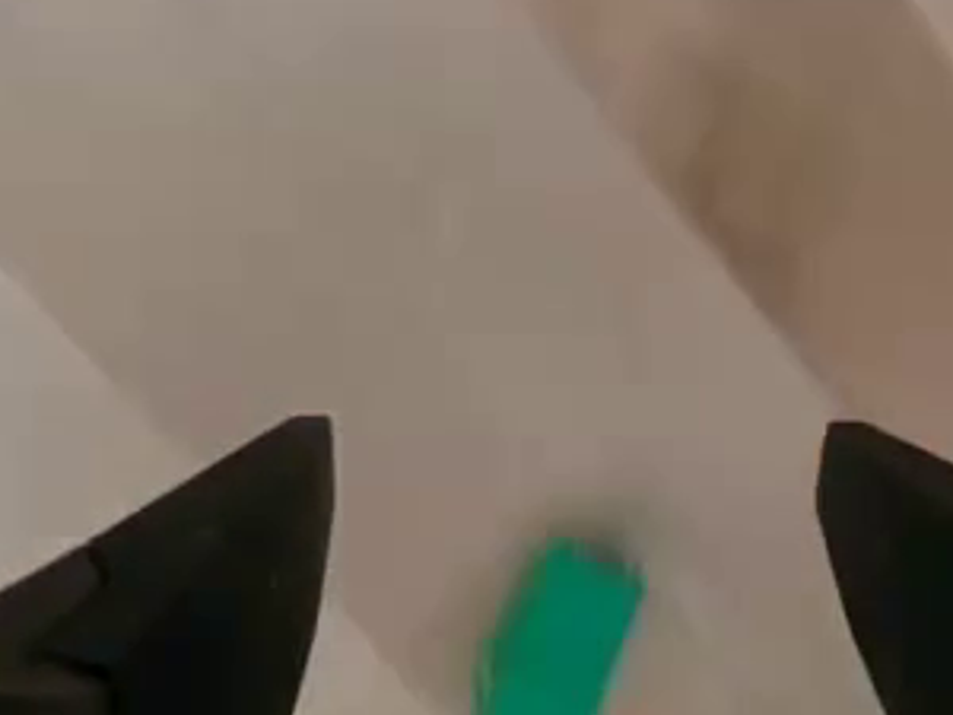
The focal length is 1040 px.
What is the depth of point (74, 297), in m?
0.167
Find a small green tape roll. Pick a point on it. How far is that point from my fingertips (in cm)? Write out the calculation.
Where the fingertips would meet: pixel (589, 471), depth ≈ 10.9 cm
Small green tape roll: pixel (554, 643), depth ≈ 16.7 cm
Forward = object depth − fingertip depth = 16.7 − 10.9 = 5.8 cm
Right of the fingertips ≈ 0.0 cm
Down from the fingertips ≈ 3.8 cm
Straight-line distance = √(forward² + right² + down²) = √(5.8² + 0.0² + 3.8²) = 6.9 cm
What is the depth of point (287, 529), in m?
0.090
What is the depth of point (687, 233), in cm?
16.5
